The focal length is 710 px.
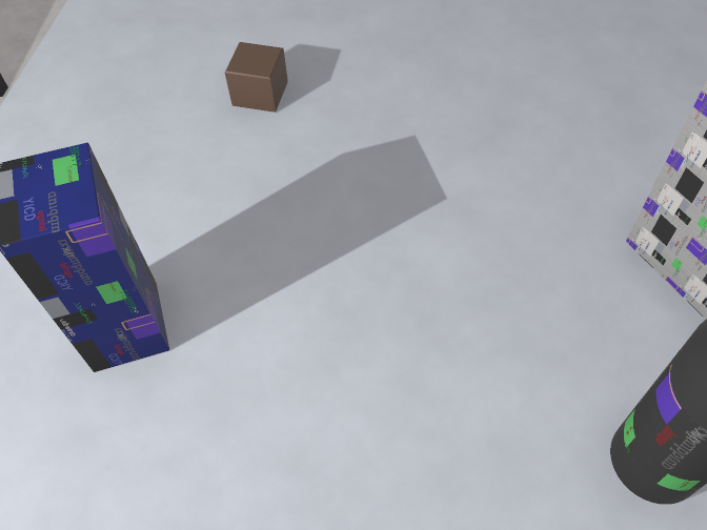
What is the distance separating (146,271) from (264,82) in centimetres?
26.6

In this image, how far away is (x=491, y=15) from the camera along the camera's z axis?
0.926m

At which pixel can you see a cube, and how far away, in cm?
[257, 77], 79.5 cm

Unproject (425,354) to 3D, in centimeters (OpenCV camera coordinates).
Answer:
(6.7, 8.3, 65.9)

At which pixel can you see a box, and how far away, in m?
(78, 255), 0.523 m

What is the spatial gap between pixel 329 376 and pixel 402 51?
1.474 feet

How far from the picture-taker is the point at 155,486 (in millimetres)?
600

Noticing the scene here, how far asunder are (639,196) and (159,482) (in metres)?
0.554

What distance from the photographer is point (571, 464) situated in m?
0.599

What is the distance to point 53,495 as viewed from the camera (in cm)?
59.8

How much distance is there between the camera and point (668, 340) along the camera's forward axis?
66.0cm

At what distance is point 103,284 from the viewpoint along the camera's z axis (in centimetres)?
55.9

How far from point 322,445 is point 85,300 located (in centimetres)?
22.8

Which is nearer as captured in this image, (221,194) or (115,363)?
(115,363)

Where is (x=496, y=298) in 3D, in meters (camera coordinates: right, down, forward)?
(0.139, 0.032, 0.690)

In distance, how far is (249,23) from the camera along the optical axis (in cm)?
92.7

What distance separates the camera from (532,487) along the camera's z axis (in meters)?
0.589
